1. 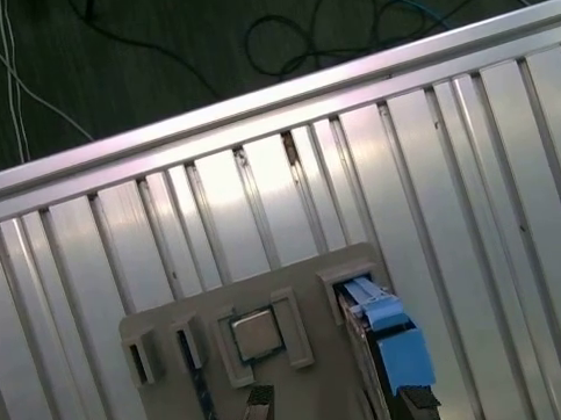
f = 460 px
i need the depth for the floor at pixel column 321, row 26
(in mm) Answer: About 1215 mm
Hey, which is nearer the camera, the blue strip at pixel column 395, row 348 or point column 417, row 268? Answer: The blue strip at pixel column 395, row 348
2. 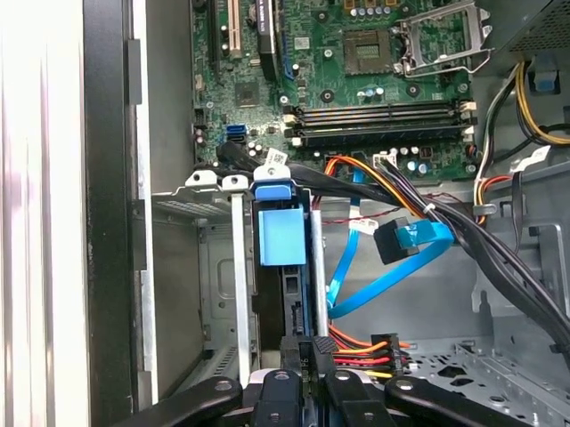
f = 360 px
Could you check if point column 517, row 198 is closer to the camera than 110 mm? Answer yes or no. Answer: No
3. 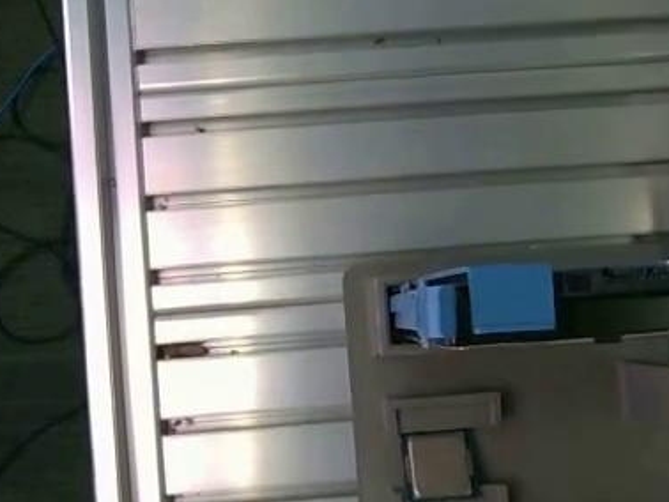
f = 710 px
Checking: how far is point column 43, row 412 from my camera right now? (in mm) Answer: About 1177 mm
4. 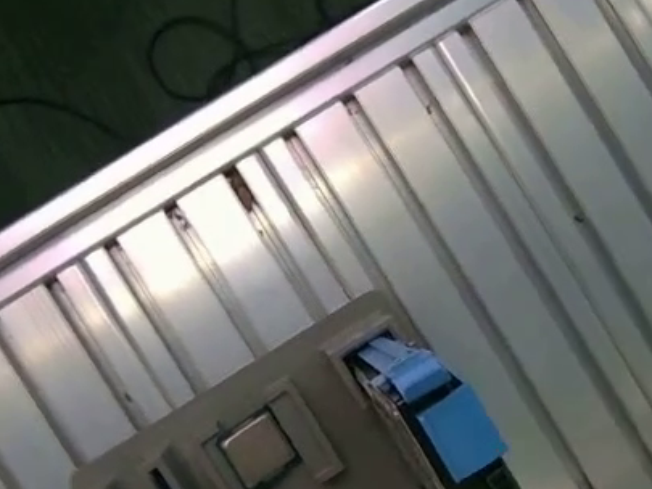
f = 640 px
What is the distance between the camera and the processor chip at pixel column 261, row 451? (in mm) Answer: About 340 mm
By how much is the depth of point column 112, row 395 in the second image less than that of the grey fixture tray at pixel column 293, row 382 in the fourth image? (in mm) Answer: 203 mm
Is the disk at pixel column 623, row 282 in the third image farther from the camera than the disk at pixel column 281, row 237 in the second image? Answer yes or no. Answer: Yes
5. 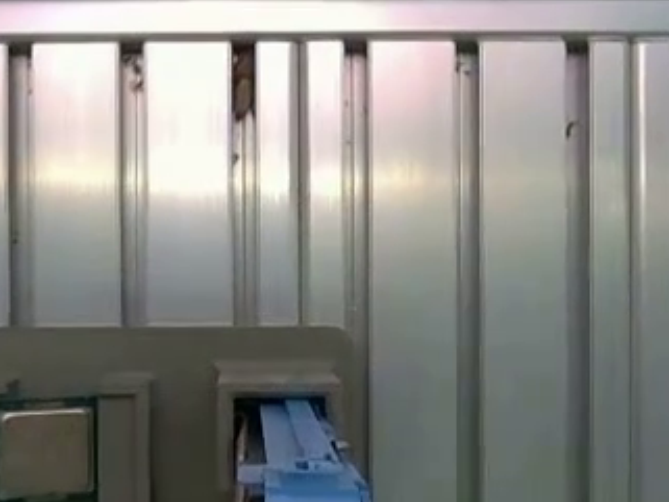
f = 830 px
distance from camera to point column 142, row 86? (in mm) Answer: About 294 mm
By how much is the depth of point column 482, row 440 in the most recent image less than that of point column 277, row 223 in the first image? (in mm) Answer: 65 mm
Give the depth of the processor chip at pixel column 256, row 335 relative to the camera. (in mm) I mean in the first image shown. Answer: About 345 mm
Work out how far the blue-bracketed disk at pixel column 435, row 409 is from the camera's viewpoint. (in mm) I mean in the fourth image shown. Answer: About 206 mm
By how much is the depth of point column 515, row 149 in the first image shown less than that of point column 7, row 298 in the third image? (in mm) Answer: 831 mm
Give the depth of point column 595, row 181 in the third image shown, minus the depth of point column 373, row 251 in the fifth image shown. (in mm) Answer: 84 mm
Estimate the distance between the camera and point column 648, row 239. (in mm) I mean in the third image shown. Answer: About 383 mm
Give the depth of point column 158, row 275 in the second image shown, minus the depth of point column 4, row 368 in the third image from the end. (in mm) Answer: -956 mm
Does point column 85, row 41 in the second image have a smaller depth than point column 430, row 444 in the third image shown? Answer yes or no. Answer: Yes
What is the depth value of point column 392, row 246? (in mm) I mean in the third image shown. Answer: About 378 mm
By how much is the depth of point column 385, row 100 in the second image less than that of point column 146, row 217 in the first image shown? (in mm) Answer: 61 mm
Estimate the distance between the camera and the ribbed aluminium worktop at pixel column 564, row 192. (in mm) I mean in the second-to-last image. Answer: About 385 mm
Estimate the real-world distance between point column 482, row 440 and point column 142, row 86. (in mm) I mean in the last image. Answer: About 176 mm
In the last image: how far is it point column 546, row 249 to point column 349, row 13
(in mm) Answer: About 110 mm
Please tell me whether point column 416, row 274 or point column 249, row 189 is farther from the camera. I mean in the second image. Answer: Point column 416, row 274
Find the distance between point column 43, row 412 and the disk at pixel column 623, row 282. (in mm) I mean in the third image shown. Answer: About 1151 mm
